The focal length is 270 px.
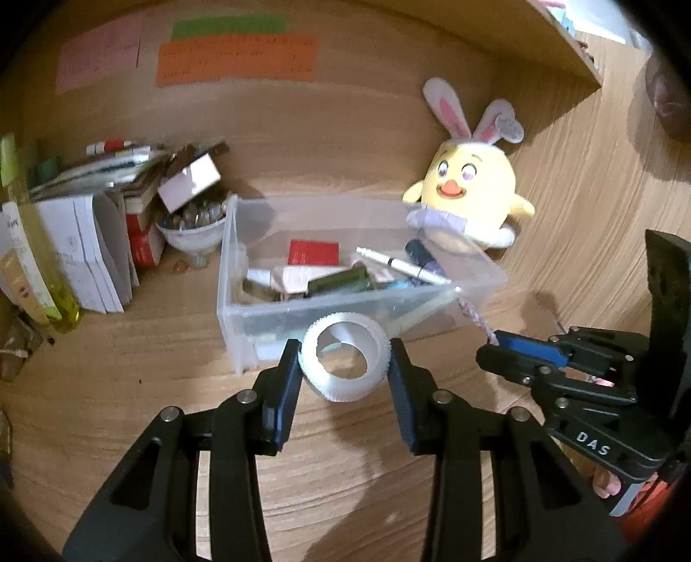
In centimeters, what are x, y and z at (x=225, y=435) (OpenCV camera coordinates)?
(-3.3, 4.2, 5.8)

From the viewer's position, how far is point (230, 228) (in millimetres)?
219

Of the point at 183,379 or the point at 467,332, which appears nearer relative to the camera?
the point at 183,379

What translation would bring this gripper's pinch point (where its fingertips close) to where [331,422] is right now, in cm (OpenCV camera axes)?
(-1.0, 7.2, 4.8)

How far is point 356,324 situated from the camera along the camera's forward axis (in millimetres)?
118

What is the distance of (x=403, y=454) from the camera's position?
0.16 meters

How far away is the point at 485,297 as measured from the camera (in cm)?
24.4

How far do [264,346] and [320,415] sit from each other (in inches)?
2.65

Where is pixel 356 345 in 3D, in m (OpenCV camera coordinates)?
(0.005, 0.031, 0.124)

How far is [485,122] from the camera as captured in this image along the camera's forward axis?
0.33 metres

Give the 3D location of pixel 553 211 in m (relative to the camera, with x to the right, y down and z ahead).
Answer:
(0.313, -0.103, 0.300)

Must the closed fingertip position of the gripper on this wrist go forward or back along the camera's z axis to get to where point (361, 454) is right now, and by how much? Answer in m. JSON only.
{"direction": "forward", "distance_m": 0.030}

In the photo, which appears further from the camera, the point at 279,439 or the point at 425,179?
the point at 425,179

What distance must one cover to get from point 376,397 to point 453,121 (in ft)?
1.29

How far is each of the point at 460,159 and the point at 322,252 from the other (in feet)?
0.77

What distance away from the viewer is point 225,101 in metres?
0.26

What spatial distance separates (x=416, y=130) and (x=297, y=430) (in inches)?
17.03

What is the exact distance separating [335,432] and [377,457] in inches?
1.45

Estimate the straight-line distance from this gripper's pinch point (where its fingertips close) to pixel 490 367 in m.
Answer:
0.09

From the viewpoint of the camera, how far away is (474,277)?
0.28 metres

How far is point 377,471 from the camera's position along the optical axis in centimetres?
15.1

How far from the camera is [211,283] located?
0.27 m

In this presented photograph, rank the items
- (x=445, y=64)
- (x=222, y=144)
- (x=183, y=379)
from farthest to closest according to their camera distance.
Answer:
(x=445, y=64) → (x=222, y=144) → (x=183, y=379)

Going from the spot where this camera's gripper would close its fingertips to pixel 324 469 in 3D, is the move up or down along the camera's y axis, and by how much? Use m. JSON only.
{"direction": "down", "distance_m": 0.096}

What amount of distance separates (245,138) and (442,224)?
11.25 inches

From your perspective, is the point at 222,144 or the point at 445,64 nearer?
the point at 222,144

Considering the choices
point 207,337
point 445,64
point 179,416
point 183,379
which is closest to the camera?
point 179,416
